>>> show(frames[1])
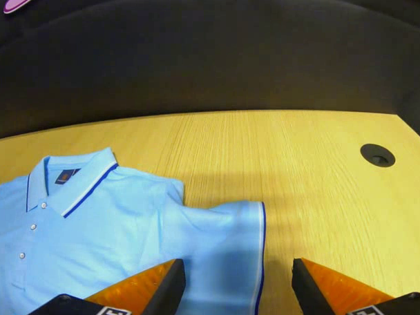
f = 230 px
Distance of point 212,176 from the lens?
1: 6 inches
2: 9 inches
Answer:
2
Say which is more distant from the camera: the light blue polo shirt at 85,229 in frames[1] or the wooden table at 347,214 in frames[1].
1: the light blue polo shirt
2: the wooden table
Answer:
1
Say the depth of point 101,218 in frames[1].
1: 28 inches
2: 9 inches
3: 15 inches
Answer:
2
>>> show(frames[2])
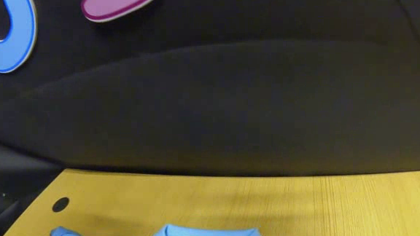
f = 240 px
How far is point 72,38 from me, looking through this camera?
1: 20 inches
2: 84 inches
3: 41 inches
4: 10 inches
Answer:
4
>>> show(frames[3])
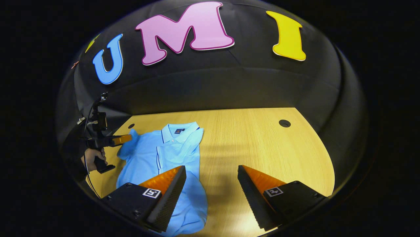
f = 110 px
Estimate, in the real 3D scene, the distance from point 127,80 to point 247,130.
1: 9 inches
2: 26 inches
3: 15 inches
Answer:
2
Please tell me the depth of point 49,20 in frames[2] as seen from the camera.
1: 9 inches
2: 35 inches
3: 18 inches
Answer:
1
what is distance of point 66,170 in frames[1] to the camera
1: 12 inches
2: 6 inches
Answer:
1
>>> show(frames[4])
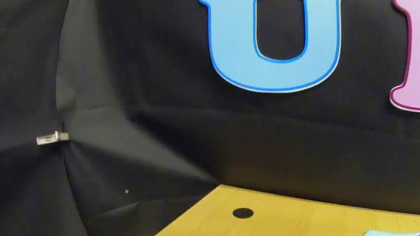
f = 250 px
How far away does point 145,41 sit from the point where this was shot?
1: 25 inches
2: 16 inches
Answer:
1
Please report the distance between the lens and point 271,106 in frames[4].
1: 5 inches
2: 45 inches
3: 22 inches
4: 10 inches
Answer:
3
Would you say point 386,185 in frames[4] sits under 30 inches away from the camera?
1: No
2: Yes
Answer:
2
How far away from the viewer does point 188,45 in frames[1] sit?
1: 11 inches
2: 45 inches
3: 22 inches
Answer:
1
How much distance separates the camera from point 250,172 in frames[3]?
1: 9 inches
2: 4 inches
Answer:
2
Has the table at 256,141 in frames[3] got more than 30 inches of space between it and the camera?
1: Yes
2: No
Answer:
2
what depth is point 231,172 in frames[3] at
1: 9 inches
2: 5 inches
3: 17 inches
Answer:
1
